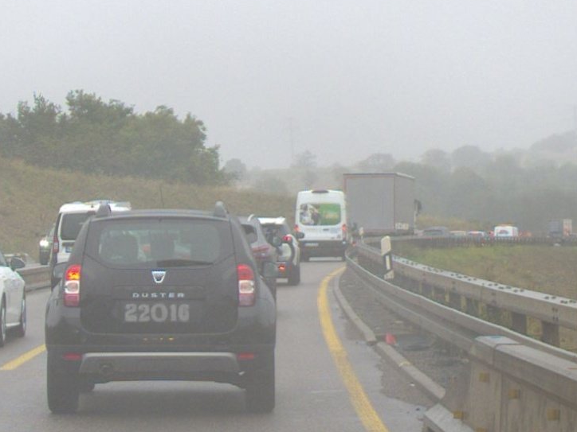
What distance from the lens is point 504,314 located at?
666 inches

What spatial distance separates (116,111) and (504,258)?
4410mm

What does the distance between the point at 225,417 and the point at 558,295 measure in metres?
4.45

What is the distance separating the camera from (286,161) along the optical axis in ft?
55.6

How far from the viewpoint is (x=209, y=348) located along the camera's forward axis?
804 inches

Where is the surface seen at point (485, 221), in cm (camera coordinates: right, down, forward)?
(122, 3, 1695)

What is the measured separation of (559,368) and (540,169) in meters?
1.22

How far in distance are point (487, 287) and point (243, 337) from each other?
394cm

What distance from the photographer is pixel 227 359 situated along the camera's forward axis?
2040cm

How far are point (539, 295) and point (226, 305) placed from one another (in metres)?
4.17

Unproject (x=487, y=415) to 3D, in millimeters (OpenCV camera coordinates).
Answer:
(1251, 1252, 17234)

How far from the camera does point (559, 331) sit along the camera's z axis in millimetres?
16912

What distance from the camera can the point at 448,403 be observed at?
16979 millimetres

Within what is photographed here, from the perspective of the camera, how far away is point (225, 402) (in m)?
20.5

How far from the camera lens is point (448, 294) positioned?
17032mm

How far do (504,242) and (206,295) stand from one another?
4136mm

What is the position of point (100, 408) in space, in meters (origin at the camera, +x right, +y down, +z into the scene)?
(-1.43, 1.46, 20.70)

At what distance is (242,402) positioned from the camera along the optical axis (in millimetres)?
20462
